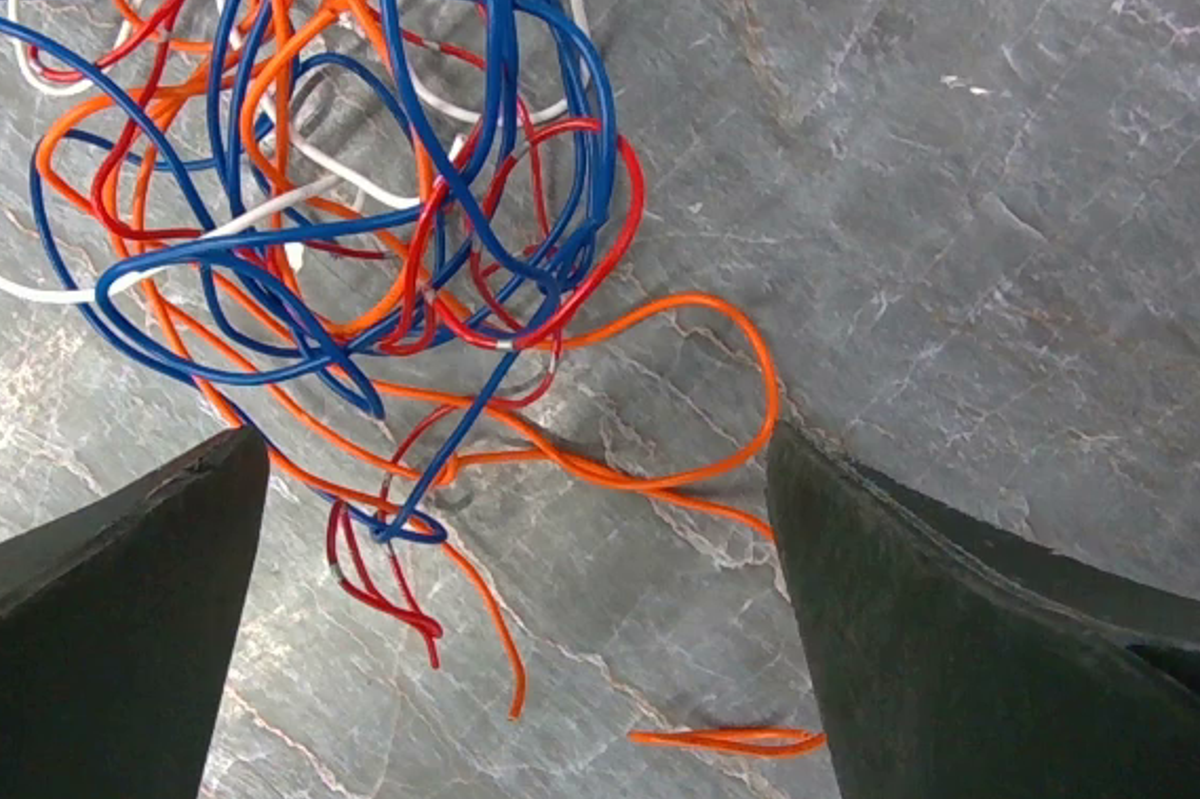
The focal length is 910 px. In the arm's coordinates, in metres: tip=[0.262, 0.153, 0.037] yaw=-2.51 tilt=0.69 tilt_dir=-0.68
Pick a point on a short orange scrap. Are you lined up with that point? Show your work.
Short orange scrap: pixel (728, 741)
Spot straight below the gripper: (546, 394)
Error right in the image ≈ 0.038 m
Error up in the image ≈ -0.071 m
Image right, in the arm's axes = (cos(yaw), sin(yaw)) = (cos(-2.51), sin(-2.51)) = (-0.807, -0.590)
Image up, in the arm's axes = (-sin(yaw), cos(yaw)) = (0.590, -0.807)
Move = error right × image right + error up × image up = 0.038 × (-0.807, -0.590) + (-0.071) × (0.590, -0.807) = (-0.073, 0.035) m
Target = tip + move = (0.262, 0.153) + (-0.073, 0.035) = (0.189, 0.188) m
Length of the move = √((-0.073)² + 0.035²) = 0.081 m
Lined up (within 0.02 m)? 0.081 ≥ 0.02, so no
